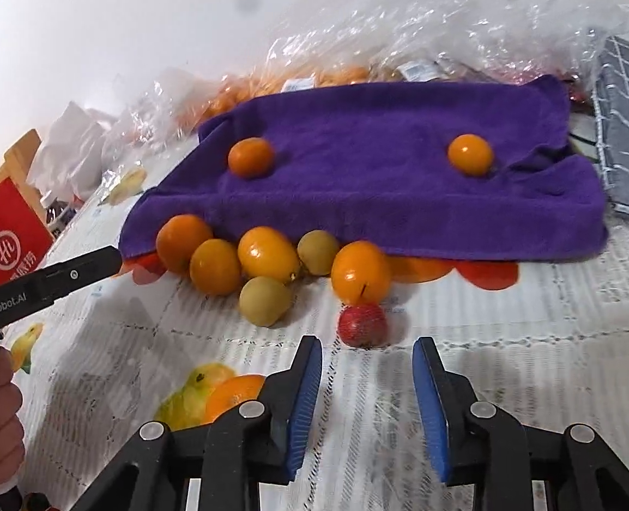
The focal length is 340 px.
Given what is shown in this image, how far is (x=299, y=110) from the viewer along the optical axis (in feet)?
1.193

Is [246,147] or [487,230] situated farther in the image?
[246,147]

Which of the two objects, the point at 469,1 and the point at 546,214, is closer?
the point at 546,214

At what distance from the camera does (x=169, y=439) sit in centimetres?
6.3

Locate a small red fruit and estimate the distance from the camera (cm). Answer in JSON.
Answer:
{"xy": [362, 324], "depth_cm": 15.0}

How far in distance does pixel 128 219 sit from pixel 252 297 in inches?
6.82

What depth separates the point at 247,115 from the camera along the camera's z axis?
36.2 centimetres

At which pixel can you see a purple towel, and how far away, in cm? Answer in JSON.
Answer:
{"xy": [388, 163], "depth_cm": 26.2}

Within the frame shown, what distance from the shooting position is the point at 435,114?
1.001 ft

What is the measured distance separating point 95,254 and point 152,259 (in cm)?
7.9

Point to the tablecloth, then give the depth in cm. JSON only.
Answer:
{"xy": [551, 326], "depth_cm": 13.5}

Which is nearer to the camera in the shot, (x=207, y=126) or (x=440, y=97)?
(x=440, y=97)

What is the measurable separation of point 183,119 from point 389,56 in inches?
11.28

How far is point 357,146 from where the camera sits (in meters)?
0.293

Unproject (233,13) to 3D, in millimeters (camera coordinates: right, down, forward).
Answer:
(-152, -397, 440)

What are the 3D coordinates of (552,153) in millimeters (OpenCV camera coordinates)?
(166, -75, 186)

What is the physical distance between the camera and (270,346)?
177 mm

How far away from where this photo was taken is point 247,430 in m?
0.066

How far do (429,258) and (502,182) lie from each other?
0.085 m

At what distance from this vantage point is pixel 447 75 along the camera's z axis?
323 millimetres
